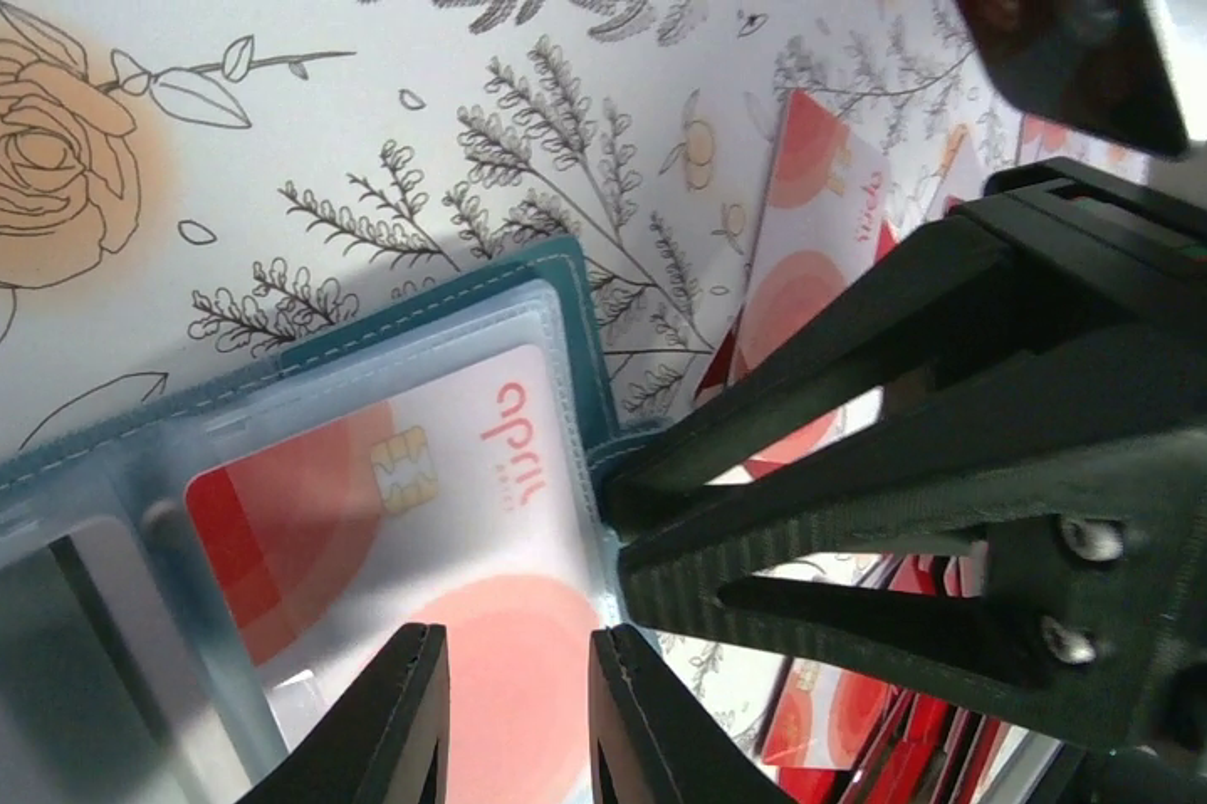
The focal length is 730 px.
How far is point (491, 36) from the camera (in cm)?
11.4
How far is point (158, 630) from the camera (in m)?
0.088
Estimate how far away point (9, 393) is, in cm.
8.2
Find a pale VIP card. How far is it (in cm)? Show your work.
Position in the image: (393, 521)
Endpoints: (263, 683), (593, 553)
Span in pixels = √((593 − 263)² + (683 − 553)²) = 355 px
Physical span ≈ 5.5 cm
Depth = focal length × physical span / span in pixels = 730 × 5.5 / 355 = 11.3 cm
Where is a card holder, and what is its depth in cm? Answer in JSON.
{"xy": [37, 655], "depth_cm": 8.1}
